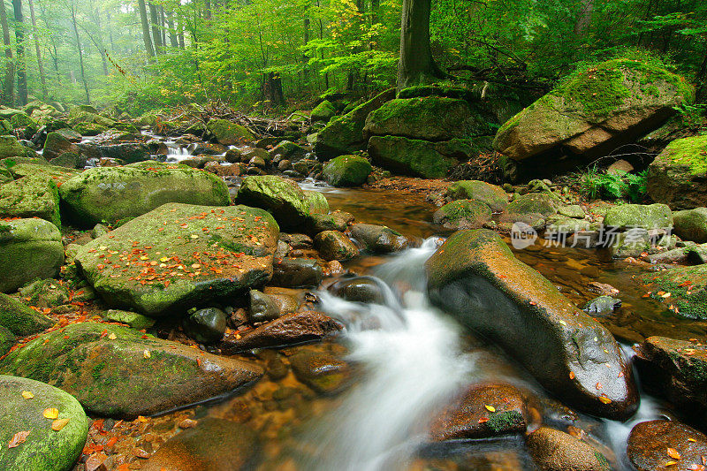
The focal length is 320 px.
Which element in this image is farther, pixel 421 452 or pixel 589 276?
pixel 589 276

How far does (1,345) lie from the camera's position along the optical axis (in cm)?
271

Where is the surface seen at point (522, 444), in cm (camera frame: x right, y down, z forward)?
(136, 168, 257)

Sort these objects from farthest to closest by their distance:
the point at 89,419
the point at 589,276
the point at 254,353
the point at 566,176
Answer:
the point at 566,176 → the point at 589,276 → the point at 254,353 → the point at 89,419

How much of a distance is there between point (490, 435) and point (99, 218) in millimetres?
5867

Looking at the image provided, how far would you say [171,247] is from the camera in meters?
3.99

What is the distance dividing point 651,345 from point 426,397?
2.17 meters

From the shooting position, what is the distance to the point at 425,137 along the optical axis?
10.6m

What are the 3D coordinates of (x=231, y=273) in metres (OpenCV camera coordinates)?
(-1.45, 0.45, 3.78)

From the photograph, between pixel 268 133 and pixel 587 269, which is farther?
pixel 268 133

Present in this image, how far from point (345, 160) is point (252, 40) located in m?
13.4

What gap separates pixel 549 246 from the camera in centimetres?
610

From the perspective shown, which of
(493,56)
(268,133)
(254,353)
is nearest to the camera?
(254,353)

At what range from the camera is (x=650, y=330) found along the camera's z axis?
11.7ft

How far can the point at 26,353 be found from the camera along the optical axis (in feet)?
8.66

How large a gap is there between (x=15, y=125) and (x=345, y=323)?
18.0 m

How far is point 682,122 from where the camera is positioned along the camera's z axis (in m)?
6.76

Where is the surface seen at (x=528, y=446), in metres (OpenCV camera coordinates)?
(1.38, 1.66, 2.52)

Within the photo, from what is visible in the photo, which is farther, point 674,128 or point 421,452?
point 674,128

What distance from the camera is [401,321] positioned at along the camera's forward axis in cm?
441

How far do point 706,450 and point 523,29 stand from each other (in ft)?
32.0

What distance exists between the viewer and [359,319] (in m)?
4.32

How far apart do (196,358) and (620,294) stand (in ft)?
17.2
